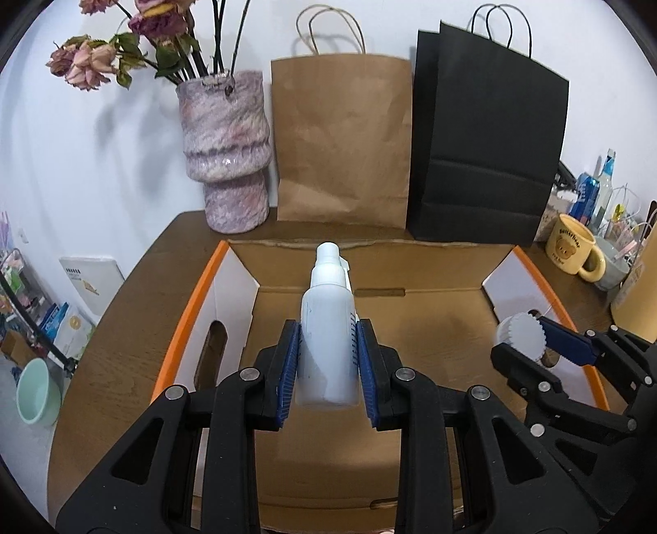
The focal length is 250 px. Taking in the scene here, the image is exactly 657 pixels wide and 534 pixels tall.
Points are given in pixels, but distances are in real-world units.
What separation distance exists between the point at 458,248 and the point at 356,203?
0.176 m

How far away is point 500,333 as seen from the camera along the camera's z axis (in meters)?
0.129

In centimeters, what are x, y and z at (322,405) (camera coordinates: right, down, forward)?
(-0.2, 5.9, 9.1)

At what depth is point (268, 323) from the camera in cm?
24.3

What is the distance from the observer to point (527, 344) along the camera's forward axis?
0.114m

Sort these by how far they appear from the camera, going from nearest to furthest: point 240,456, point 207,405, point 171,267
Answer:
1. point 240,456
2. point 207,405
3. point 171,267

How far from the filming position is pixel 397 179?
350mm

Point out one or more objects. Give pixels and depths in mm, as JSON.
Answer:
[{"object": "open cardboard box", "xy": [411, 329], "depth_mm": 238}, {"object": "black paper bag", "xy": [485, 136], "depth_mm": 264}, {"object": "white spray bottle", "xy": [327, 329], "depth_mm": 108}, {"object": "pink vase", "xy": [224, 152], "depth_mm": 282}, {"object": "brown paper bag", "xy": [343, 140], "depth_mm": 325}, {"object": "jar", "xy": [522, 335], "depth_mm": 118}]

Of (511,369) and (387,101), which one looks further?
(387,101)

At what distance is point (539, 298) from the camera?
0.188 m

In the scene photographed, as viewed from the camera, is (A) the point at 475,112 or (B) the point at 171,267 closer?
(A) the point at 475,112

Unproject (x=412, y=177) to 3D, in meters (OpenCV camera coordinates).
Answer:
(0.128, -0.124, 0.350)

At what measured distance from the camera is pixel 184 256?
0.329 m

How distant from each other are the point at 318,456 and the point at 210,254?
290 millimetres

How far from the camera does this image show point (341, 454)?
0.478 ft

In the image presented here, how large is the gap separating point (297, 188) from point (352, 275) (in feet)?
0.613

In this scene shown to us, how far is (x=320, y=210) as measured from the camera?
0.384m

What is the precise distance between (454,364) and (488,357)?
0.043m
